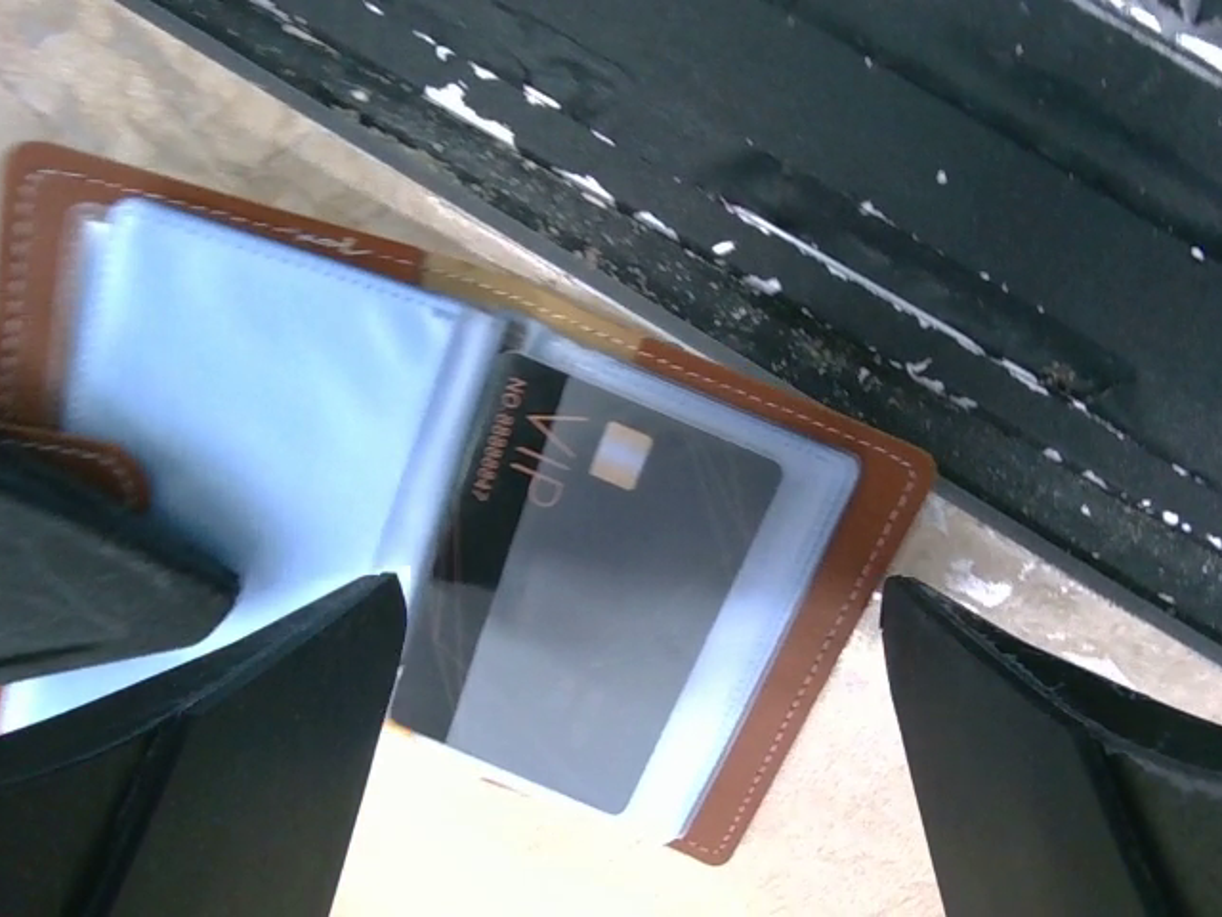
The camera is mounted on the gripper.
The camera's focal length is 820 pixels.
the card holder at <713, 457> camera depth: 138 mm
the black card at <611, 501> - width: 51 mm
